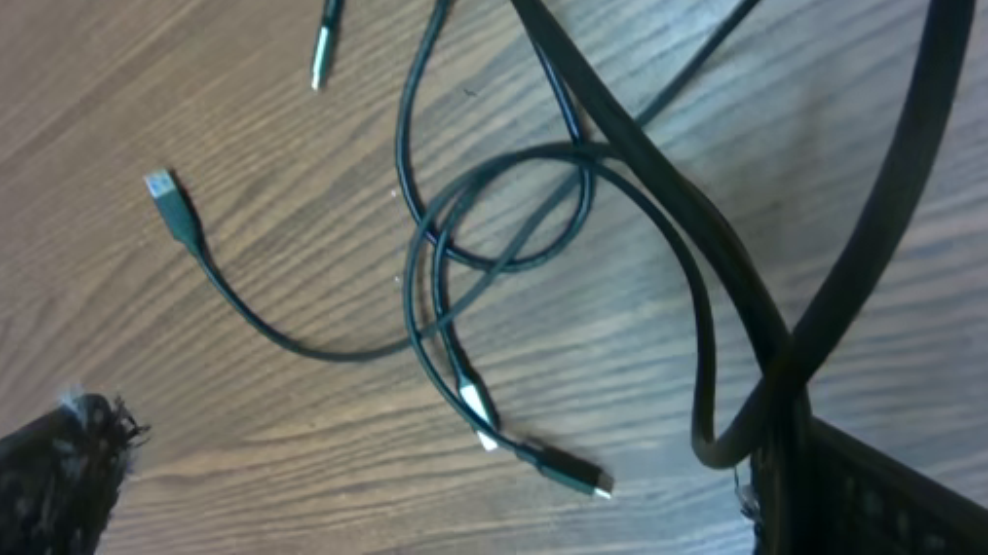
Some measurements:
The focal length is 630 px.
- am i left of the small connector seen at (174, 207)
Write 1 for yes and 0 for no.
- 0
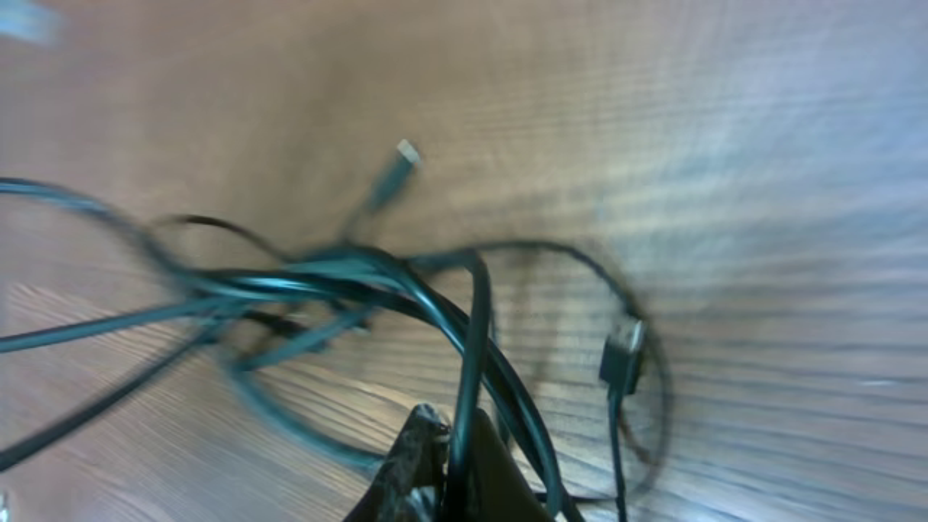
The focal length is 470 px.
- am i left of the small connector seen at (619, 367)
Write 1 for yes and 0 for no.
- 1
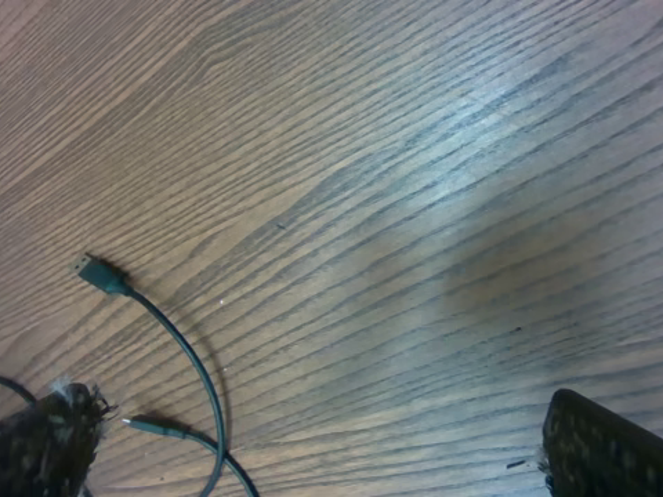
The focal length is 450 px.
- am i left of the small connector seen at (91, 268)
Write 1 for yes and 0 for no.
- 0
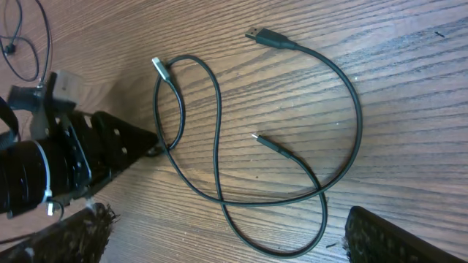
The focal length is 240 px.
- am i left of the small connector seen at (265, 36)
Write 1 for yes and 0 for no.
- 1
